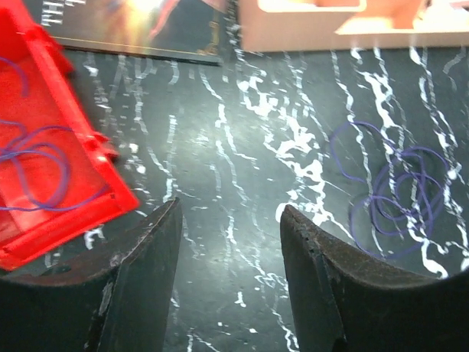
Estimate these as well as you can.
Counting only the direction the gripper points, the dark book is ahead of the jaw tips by 23 centimetres.
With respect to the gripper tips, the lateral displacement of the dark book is 7 centimetres left.
